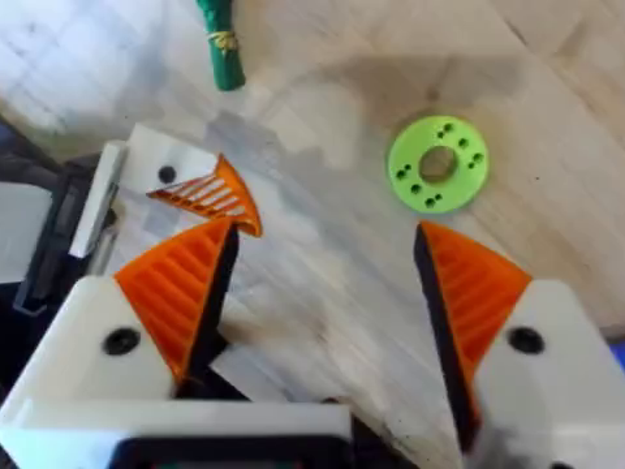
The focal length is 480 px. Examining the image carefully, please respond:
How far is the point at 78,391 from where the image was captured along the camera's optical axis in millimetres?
109

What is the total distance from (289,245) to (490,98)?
0.233 metres

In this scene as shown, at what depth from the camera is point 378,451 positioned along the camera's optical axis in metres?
0.535

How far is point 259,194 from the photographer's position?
0.468m

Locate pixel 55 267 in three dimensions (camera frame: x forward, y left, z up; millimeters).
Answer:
(289, 155, -20)

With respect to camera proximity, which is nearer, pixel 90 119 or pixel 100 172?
pixel 100 172

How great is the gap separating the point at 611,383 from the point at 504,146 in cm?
36.5

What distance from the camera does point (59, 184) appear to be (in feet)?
0.906

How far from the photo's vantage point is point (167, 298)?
0.139m

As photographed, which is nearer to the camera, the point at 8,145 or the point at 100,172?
the point at 100,172

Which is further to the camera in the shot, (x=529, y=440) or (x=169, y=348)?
(x=169, y=348)

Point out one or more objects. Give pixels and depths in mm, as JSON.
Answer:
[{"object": "vegetable", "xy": [219, 43], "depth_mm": 404}]

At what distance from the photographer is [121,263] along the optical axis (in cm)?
50.2

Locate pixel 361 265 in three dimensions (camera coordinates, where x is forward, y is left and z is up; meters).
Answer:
(0.482, -0.049, -0.031)

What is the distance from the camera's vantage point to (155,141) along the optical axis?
28.2 cm

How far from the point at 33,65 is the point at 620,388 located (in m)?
0.512

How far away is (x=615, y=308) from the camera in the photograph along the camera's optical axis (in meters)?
0.478

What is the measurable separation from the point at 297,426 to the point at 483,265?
84 mm
